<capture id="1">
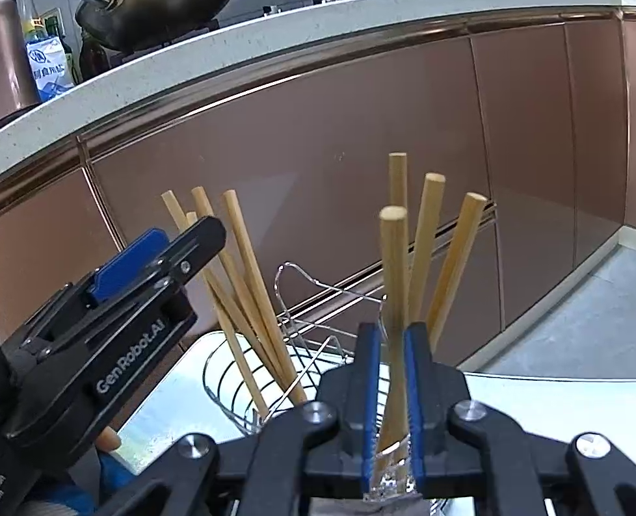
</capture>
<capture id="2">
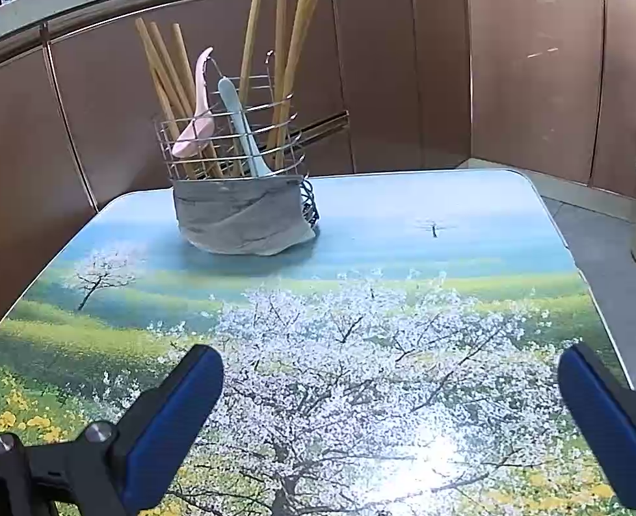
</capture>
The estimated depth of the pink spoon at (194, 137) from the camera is thirty-two centimetres.
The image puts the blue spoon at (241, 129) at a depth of thirty-four centimetres.
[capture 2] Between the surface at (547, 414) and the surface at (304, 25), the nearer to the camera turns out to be the surface at (547, 414).
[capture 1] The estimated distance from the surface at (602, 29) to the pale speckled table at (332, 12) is seventy centimetres.
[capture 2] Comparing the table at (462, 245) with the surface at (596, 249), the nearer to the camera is the table at (462, 245).
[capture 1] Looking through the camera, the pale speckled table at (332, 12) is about forty-two centimetres away.
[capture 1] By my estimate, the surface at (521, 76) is fifty-eight centimetres from the camera.
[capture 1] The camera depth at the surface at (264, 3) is eighty-six centimetres.
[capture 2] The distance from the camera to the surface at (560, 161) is one hundred six centimetres.
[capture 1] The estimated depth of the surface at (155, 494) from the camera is six centimetres.
